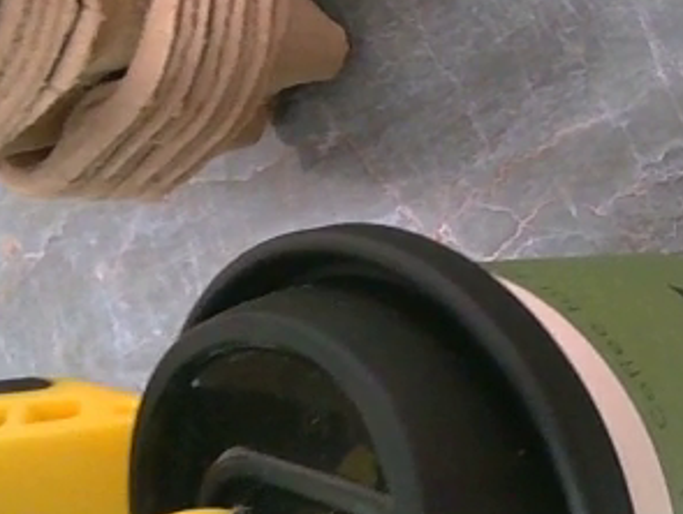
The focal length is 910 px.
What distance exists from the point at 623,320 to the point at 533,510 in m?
0.04

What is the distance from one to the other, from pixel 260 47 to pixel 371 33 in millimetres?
59

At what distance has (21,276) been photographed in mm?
453

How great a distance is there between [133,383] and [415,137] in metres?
0.19

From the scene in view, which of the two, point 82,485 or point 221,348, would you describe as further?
point 82,485

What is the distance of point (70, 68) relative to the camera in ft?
0.67

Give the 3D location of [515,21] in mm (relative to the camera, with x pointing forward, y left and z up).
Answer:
(240, -47, 64)

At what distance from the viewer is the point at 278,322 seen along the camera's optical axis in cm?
12.0

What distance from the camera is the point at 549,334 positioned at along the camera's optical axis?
118 mm

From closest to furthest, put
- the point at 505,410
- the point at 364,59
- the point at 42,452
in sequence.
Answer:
the point at 505,410
the point at 42,452
the point at 364,59

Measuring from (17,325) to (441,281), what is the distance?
0.38 m

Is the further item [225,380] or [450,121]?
[450,121]

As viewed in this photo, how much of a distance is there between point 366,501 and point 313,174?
192 millimetres

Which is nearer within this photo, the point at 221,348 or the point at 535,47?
the point at 221,348

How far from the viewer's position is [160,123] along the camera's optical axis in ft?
0.75

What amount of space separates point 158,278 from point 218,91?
6.20 inches

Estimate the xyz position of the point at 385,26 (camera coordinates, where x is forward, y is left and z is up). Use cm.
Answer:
(27.4, -1.4, 7.0)

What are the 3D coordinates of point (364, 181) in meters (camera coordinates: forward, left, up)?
(0.287, -0.008, 0.024)

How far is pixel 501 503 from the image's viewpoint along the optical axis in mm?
106

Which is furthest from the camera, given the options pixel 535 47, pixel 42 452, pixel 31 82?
pixel 535 47

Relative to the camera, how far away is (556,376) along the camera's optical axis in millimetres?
112

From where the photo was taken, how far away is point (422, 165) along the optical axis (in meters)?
0.27

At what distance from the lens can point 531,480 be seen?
4.29 inches
